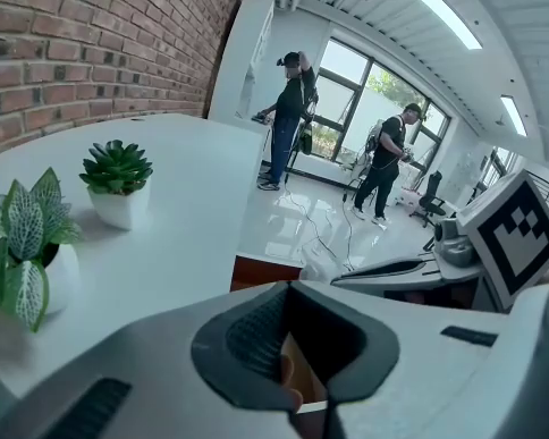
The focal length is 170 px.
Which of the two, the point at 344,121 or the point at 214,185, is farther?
the point at 344,121

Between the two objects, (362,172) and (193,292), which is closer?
(193,292)

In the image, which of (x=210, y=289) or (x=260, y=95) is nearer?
(x=210, y=289)

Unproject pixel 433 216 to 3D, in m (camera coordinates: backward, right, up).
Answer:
(-3.067, 3.651, -0.021)

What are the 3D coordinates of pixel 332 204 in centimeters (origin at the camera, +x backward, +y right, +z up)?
(-250.5, 88.4, 21.5)

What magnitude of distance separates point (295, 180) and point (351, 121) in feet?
5.58

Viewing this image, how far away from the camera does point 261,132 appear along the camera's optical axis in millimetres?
1544

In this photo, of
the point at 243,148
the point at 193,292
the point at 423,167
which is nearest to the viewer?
the point at 193,292

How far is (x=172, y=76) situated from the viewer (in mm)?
720

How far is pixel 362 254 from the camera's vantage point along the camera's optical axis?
1.70 metres

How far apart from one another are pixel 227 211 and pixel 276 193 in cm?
199.8

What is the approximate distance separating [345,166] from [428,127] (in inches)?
101.01

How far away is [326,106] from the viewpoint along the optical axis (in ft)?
8.87

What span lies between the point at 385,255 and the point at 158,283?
7.181 ft

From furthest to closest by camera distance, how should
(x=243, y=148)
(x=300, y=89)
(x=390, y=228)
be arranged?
(x=390, y=228), (x=300, y=89), (x=243, y=148)

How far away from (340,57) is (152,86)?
3277 mm

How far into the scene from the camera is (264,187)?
7.216 ft

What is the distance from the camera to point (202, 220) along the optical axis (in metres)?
0.21

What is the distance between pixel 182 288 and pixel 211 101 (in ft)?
5.63

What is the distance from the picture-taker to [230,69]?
116.8 centimetres

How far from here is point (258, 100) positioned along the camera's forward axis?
2366 millimetres

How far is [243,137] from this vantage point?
0.77m

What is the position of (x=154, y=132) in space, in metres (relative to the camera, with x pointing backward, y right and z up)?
(-0.468, -0.405, 0.280)
